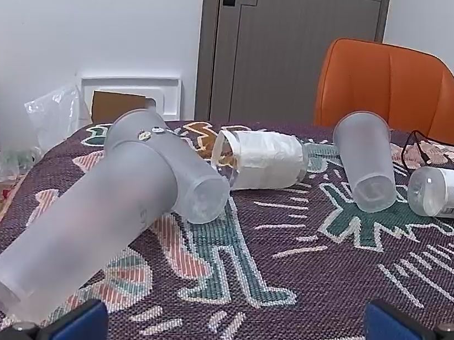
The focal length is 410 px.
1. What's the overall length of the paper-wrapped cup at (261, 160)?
11.2 centimetres
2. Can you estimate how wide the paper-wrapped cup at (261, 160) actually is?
6.8 centimetres
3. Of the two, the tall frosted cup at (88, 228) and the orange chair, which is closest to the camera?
the tall frosted cup
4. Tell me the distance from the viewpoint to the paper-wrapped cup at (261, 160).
45.2 centimetres
